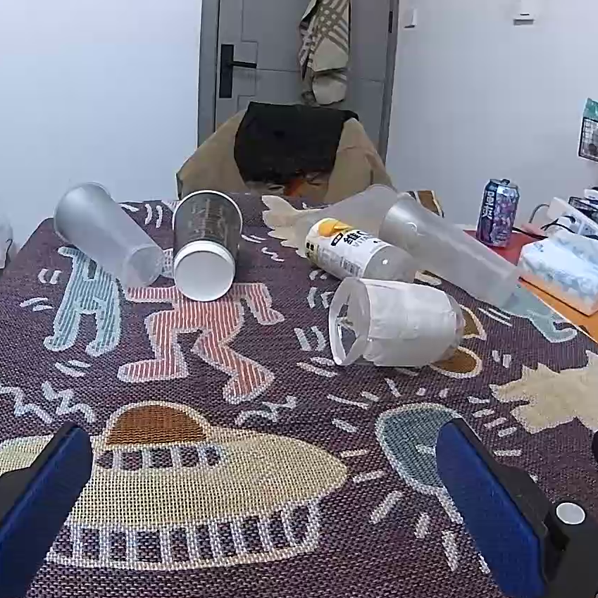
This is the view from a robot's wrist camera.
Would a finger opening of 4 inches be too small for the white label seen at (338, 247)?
No
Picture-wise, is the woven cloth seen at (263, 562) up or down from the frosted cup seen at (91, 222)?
Down
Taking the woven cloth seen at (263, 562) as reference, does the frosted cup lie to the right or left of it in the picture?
Left
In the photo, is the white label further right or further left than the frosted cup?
Right
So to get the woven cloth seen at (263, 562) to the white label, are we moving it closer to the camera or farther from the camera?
Farther
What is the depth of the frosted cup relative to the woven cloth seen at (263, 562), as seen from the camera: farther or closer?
Farther
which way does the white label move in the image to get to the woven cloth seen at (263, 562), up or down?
Down
